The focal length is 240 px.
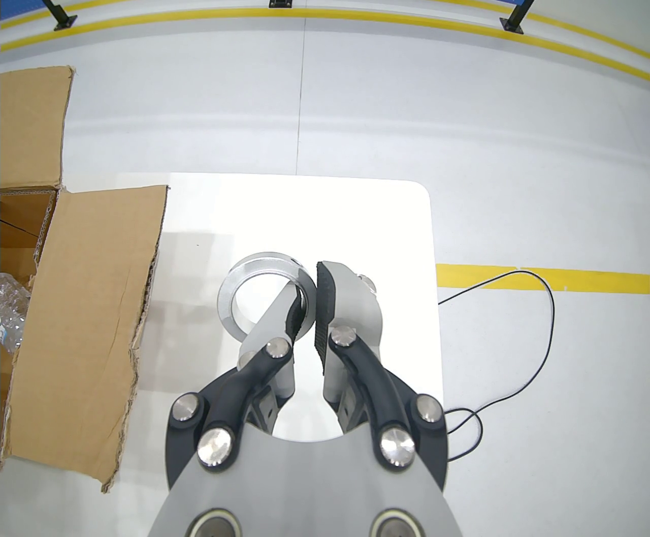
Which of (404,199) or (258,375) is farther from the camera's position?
(404,199)

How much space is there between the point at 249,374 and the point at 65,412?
20.1cm

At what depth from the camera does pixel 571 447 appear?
76.5 centimetres

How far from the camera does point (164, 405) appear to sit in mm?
317

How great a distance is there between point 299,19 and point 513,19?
4.593 feet

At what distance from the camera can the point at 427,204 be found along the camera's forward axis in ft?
1.285

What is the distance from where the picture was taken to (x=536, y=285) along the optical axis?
953 mm

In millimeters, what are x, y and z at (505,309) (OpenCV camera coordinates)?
(728, 160, 917)

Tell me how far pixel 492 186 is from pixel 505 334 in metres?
0.659

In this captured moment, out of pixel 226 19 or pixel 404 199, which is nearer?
pixel 404 199

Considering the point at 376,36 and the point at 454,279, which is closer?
the point at 454,279

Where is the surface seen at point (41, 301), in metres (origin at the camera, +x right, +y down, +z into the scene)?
(-0.223, 0.026, 0.189)

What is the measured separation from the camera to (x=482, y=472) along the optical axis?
28.78 inches

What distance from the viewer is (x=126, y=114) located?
113.9 centimetres

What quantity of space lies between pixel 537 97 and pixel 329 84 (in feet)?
3.957

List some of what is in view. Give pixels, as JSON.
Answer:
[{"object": "metal ring", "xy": [264, 261]}]

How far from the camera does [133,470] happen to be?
0.975 feet

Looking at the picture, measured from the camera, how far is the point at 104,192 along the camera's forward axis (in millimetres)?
206
